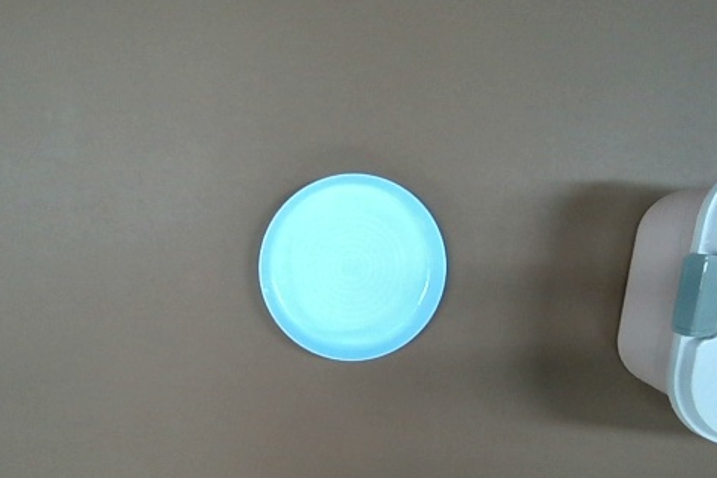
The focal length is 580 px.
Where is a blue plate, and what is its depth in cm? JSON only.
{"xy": [352, 253], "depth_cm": 59.1}
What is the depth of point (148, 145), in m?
0.58
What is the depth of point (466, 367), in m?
0.61
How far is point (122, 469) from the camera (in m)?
0.62
